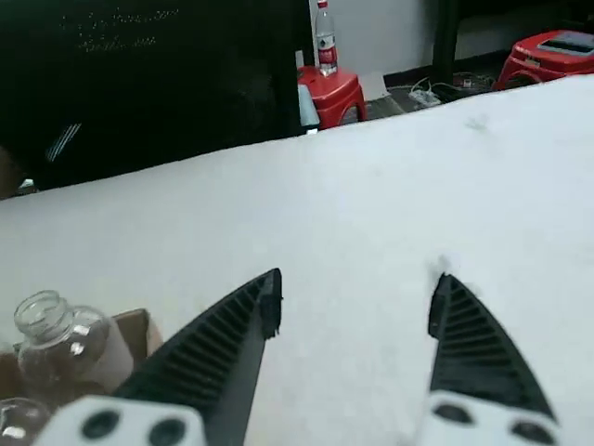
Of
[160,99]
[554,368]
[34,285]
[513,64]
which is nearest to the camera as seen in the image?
[554,368]

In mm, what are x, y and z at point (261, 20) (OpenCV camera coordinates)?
(-54, -246, 511)

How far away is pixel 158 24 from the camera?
48.9 cm

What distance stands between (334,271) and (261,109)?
342 millimetres

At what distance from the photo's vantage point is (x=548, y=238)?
34.3cm

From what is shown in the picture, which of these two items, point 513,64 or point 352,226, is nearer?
point 352,226

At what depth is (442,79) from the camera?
1887 millimetres

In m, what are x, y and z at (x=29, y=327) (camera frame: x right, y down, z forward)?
(-0.140, 0.053, 0.213)

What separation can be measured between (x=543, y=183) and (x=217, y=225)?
12.28 inches

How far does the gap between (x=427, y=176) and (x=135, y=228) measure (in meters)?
0.29

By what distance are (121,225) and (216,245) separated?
10.9 cm

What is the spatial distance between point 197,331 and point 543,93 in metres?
0.60

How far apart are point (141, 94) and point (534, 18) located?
1926mm

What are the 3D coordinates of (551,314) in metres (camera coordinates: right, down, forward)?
(0.168, 0.062, 0.286)

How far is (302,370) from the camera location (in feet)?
0.89

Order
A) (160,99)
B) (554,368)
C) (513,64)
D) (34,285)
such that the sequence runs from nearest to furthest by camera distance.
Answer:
(554,368)
(34,285)
(160,99)
(513,64)

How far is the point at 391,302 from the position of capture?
305 mm

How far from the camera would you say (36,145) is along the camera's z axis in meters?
0.57

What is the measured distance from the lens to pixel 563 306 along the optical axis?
0.29 metres

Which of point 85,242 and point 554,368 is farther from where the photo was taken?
point 85,242

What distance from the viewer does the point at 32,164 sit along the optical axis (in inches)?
23.28

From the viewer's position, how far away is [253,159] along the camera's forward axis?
1.579ft

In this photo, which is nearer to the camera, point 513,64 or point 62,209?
point 62,209
